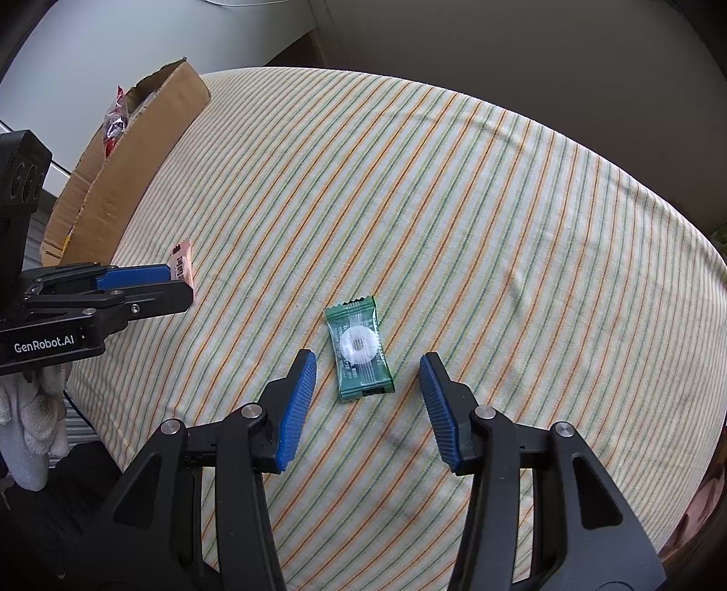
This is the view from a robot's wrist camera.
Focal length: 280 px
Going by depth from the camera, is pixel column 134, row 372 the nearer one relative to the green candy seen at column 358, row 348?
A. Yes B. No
B. No
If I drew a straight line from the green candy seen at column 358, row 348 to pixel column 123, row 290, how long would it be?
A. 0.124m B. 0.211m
A. 0.124m
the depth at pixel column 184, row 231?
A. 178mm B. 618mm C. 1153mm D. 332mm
A. 178mm
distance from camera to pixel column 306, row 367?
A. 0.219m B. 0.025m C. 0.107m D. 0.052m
C. 0.107m
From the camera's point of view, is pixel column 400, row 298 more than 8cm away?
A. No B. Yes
B. Yes
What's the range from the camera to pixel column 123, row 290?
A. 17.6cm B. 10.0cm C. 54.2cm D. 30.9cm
B. 10.0cm
